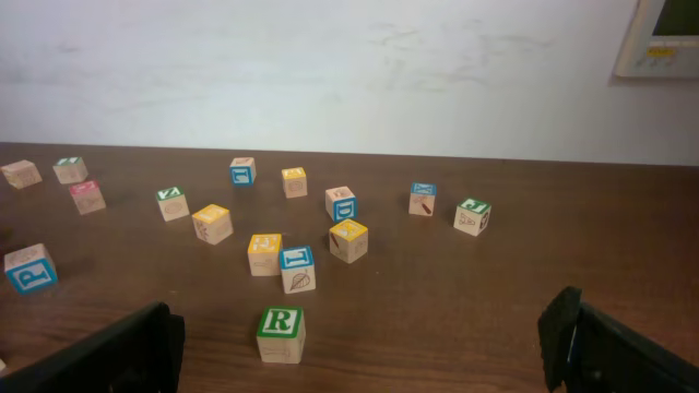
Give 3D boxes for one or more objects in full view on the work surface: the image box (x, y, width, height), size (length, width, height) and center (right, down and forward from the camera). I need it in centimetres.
- wooden alphabet block: [257, 307, 49, 57]; [3.3, 2.7, 3.1]; [-5.0, 11.0, 27.5] cm
- wooden alphabet block: [280, 246, 36, 48]; [3.1, 2.7, 3.3]; [-5.0, 7.2, 34.0] cm

